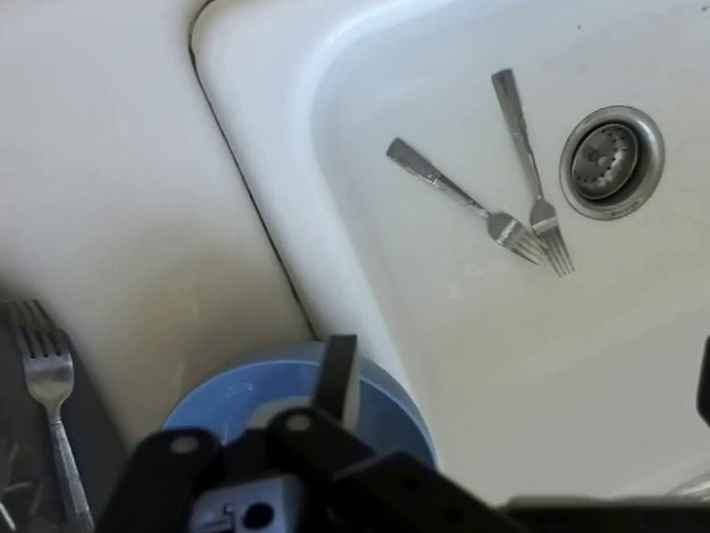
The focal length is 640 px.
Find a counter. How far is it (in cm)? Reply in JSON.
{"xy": [53, 132], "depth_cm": 35.8}
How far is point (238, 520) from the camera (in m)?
0.112
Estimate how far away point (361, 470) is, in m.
0.094
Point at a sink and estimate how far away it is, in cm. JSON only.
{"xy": [702, 254], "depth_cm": 67.4}
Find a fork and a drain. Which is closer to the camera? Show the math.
Fork: pixel (49, 379), depth ≈ 37.7 cm
Drain: pixel (613, 162), depth ≈ 63.3 cm
Compare the depths: 37.7 < 63.3
Answer: fork
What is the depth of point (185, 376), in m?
0.412
